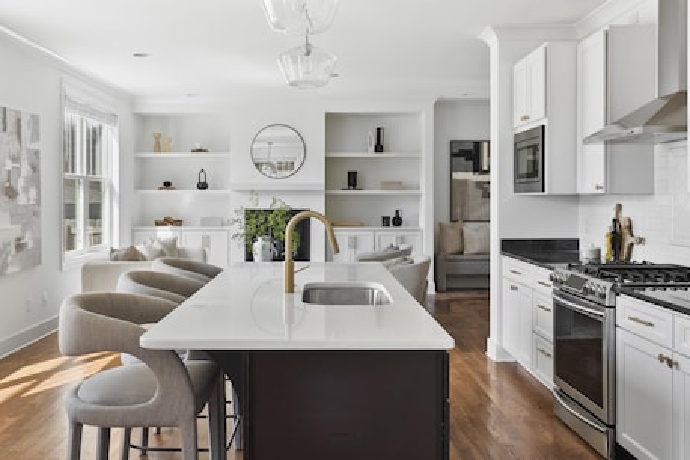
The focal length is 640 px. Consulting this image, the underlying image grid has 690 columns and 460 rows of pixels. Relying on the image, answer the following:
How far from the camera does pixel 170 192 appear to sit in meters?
8.62

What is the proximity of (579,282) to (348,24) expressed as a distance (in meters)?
2.66

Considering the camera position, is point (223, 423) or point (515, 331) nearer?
point (223, 423)

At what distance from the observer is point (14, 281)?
5.09 m

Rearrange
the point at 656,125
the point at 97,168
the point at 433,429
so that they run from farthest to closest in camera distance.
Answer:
the point at 97,168 → the point at 656,125 → the point at 433,429

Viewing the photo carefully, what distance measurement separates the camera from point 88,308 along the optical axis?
2.26 metres

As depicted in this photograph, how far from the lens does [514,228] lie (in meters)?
4.93

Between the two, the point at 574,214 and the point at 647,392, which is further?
the point at 574,214

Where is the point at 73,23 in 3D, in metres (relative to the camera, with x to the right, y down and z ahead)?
(-2.06, -1.56, 4.67)

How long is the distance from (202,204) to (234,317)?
7092 mm

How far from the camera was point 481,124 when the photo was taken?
352 inches

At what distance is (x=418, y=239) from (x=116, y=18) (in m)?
5.06

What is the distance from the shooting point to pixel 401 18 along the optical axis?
471 cm

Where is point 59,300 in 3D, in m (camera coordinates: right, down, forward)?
(-2.73, 0.68, 5.97)

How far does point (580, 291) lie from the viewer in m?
3.34

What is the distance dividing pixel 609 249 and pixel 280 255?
3.78 m

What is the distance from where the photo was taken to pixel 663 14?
3.44m

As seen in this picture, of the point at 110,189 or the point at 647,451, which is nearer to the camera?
the point at 647,451

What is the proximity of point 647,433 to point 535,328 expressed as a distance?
1.40 metres

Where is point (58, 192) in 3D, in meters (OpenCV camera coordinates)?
(-2.72, -0.36, 5.88)

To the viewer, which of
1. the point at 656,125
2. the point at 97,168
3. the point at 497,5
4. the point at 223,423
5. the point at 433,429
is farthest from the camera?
the point at 97,168

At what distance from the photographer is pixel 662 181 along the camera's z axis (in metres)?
3.91

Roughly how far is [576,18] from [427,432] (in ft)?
12.5
